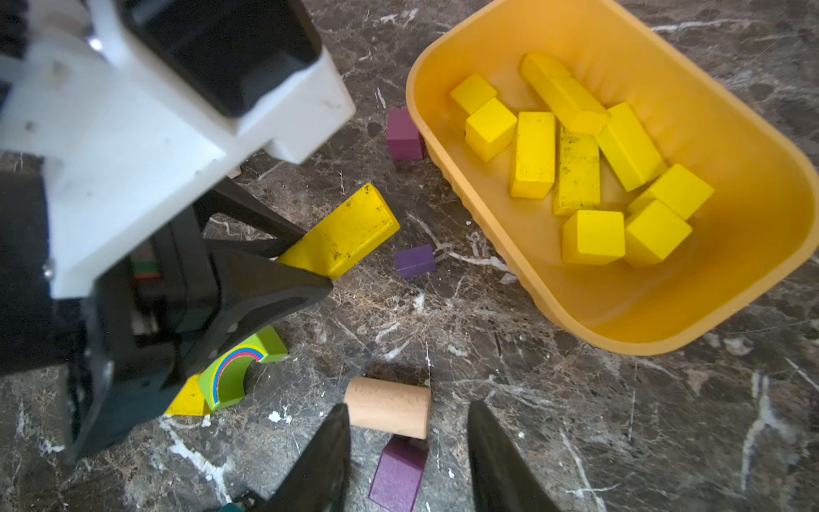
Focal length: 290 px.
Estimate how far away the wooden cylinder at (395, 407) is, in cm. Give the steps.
Real size ≈ 6.1 cm
Opposite edges: (343, 398), (429, 414)
Size in pixels = √((429 − 343)² + (414 − 398)²) = 87 px
Distance = focal length × real size ÷ size in pixels = 290 × 6.1 ÷ 87 = 20.3 cm
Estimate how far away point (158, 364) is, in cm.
7.6
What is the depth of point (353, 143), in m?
0.291
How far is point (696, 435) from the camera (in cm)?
19.0
